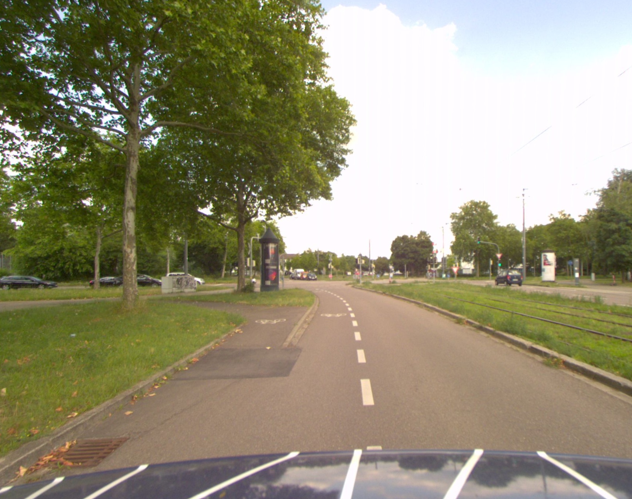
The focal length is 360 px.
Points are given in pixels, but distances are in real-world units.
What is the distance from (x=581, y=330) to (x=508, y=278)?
88.0 feet

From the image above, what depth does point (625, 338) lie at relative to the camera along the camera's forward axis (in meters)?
7.45

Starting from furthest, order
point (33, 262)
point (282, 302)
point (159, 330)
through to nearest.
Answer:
point (33, 262), point (282, 302), point (159, 330)

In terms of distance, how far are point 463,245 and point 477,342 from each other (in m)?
74.0

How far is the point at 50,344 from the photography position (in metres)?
7.67

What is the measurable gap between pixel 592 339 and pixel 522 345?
2.55 meters

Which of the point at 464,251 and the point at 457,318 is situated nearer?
the point at 457,318

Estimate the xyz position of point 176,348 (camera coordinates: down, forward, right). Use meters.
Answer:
(1.99, 7.35, -2.69)

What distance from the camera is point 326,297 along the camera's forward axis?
22245mm

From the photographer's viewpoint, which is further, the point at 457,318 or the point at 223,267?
the point at 223,267

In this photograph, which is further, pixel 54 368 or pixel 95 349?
pixel 95 349

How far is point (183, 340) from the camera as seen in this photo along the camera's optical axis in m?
8.16

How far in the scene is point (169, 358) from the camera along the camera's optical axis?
654 centimetres

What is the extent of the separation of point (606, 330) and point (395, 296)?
12.2m

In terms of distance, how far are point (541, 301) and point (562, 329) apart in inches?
322

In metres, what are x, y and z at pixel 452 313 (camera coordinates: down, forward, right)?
(2.06, 10.94, 4.44)

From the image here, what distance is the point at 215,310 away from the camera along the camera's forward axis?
14873 mm

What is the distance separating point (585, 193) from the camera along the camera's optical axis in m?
39.8

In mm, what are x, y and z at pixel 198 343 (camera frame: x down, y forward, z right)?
(2057, 8014, -2483)

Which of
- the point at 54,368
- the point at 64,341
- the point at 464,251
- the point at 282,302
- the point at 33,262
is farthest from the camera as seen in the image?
the point at 464,251

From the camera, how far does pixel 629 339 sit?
292 inches

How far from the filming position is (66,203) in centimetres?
1569

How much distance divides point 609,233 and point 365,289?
26.2 m
